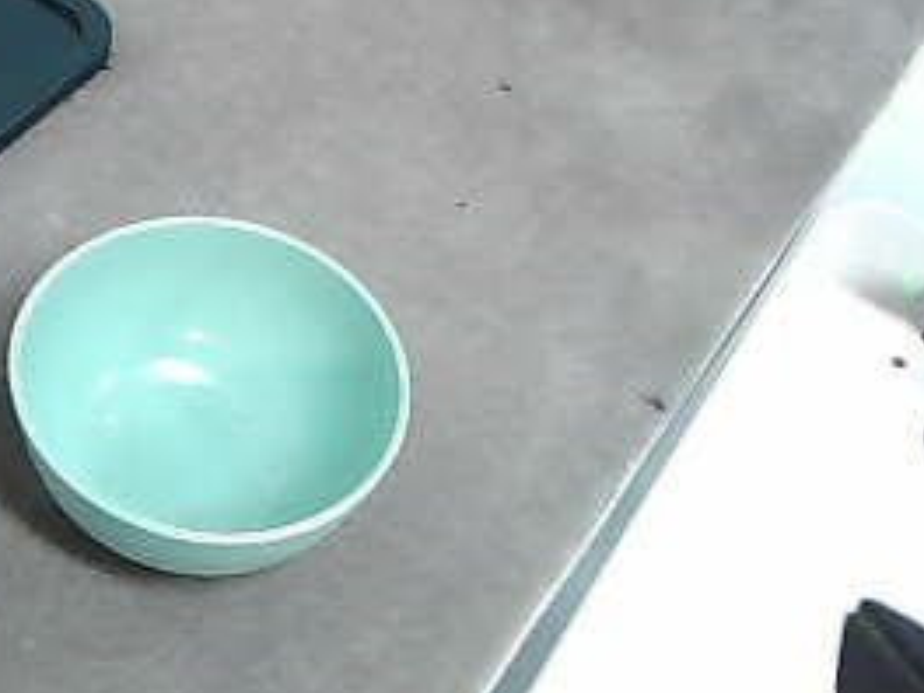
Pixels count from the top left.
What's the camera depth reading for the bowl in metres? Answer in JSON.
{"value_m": 0.519}

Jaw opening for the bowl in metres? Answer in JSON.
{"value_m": 0.118}

